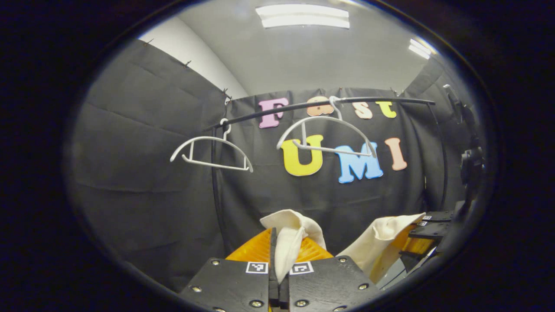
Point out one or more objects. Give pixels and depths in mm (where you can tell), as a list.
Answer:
- black booth wall [151, 173]
- ceiling light [304, 16]
- cream cloth [289, 240]: 102 mm
- dark curved rail [312, 104]: 389 mm

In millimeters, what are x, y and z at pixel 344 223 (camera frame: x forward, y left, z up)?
(775, -472, -514)

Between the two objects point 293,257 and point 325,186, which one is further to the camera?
point 325,186

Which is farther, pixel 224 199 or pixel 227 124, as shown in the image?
pixel 224 199

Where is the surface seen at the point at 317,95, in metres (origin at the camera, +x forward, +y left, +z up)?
(1.116, -0.372, 0.647)

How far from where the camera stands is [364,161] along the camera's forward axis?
2.820 feet

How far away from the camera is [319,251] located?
83mm

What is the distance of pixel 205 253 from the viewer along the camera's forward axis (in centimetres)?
63.4

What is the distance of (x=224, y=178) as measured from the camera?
1.003 meters

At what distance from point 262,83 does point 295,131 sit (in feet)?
7.818

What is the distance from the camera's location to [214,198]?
0.494 metres

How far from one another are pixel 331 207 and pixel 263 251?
0.884m

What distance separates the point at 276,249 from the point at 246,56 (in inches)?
117.05

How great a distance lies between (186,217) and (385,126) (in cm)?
159.7

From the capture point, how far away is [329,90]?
109.1 cm

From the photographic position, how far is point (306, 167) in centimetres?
94.2

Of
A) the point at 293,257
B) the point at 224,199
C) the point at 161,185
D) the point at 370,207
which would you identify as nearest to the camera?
the point at 293,257

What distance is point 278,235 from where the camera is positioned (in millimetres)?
118
